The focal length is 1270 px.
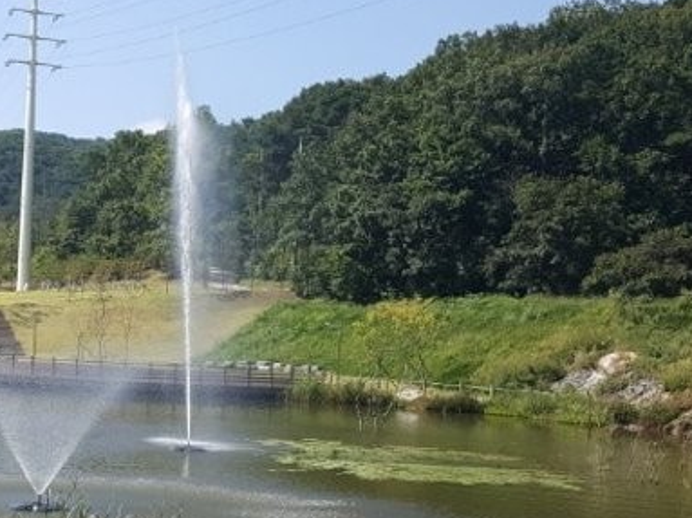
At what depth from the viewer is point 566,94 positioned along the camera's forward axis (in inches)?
2654

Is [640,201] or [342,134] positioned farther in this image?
[342,134]

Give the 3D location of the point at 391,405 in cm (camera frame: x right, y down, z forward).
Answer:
(147, 491, 4306)

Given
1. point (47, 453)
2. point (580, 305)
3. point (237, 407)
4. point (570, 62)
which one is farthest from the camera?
point (570, 62)

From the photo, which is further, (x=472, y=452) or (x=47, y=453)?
(x=472, y=452)

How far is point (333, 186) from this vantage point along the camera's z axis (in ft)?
238

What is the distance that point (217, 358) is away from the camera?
63.0m

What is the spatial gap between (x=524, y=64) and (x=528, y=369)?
2412cm

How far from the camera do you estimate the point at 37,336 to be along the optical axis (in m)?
63.3

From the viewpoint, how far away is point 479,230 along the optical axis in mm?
64514

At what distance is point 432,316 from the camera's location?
57569mm

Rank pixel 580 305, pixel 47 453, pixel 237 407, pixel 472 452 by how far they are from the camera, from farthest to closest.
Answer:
pixel 580 305, pixel 237 407, pixel 472 452, pixel 47 453

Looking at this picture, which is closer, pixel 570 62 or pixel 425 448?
pixel 425 448

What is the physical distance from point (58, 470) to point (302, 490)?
4.56 m

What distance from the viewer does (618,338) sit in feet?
165

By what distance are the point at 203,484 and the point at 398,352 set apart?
3238 centimetres

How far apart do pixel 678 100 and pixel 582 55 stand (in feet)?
17.1

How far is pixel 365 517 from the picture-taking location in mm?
20535

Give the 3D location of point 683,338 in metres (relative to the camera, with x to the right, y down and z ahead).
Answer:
(12.10, 2.99, 48.87)

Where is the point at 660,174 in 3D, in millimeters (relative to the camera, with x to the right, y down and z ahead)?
(14902, -3971, 65323)

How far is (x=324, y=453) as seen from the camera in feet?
96.2

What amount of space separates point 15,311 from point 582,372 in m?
32.0

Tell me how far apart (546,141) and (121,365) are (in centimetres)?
2655
